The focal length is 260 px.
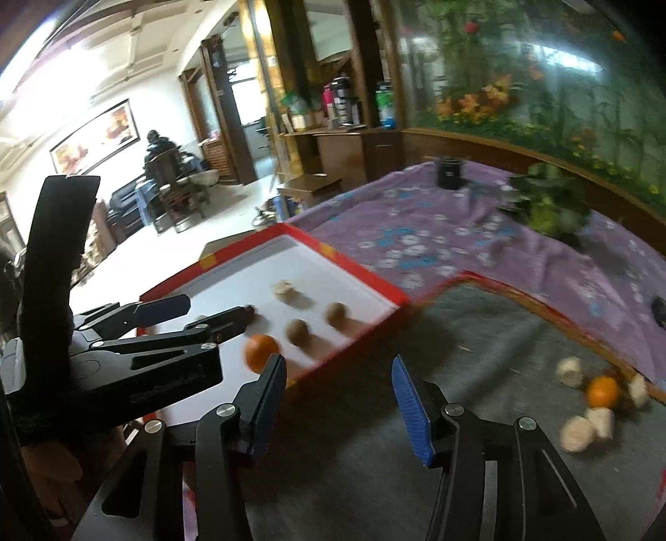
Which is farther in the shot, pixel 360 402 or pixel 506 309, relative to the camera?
pixel 506 309

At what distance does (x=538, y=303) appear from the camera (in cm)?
21.5

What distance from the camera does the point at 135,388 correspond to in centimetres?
7.2

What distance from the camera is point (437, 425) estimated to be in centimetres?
7.0

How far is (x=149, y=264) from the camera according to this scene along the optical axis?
7.126 ft

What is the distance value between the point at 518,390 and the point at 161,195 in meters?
3.300

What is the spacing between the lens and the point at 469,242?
12.88 inches

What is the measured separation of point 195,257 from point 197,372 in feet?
7.596

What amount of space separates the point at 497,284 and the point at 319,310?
0.665ft

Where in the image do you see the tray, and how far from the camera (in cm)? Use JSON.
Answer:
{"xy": [362, 271], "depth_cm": 27.3}

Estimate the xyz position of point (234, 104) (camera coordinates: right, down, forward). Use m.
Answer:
(-1.424, -2.694, 2.654)

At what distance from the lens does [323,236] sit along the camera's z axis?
39.8 cm

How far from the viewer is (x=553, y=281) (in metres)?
0.244

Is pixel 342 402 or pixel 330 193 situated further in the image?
pixel 330 193

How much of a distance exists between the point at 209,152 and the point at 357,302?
4599 mm

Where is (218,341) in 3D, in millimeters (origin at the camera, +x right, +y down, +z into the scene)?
(-68, 26, 136)

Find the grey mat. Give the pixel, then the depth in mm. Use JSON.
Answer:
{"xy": [479, 333], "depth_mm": 217}

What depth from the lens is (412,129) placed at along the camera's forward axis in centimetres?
120.4

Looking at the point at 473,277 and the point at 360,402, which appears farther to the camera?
the point at 473,277
